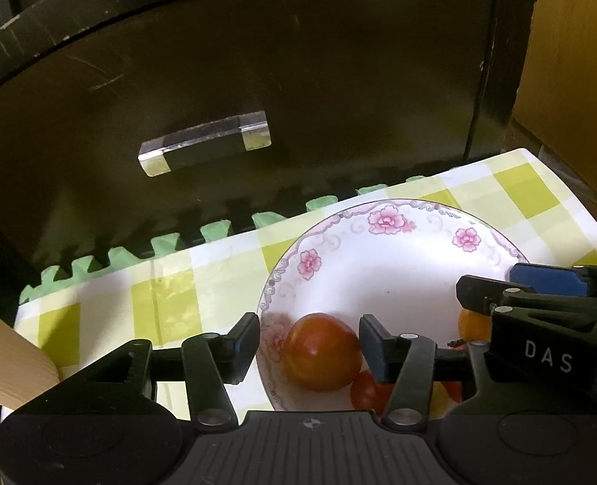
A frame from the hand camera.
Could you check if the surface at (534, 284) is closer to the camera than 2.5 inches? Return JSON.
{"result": false}
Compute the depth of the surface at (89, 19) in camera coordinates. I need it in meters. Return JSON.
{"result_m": 0.126}
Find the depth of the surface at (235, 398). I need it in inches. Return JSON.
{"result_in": 7.2}
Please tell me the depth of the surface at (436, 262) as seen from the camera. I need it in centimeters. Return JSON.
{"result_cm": 21.4}
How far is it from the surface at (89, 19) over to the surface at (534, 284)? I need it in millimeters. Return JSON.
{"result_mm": 304}
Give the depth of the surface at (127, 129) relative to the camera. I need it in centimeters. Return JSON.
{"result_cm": 19.1}
